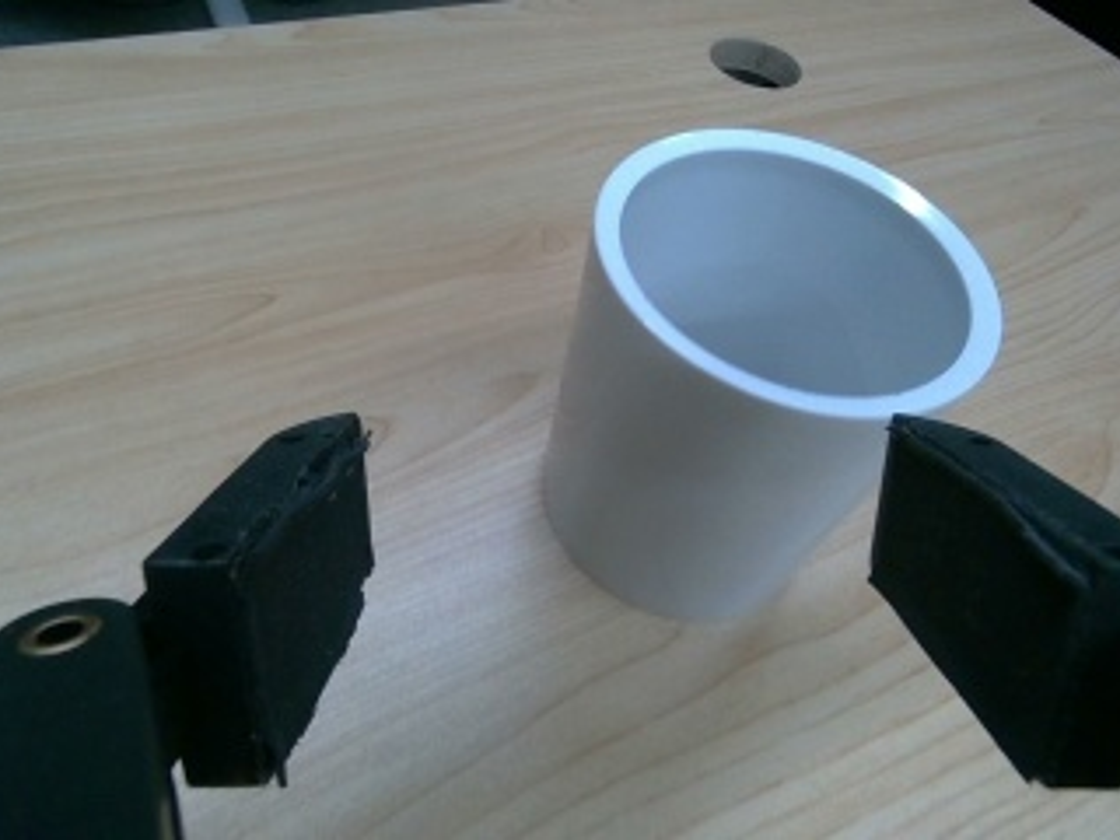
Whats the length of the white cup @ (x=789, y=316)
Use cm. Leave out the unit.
12.2

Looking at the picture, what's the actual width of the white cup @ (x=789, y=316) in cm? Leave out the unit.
7.6

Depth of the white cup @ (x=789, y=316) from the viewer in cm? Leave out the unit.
20.5

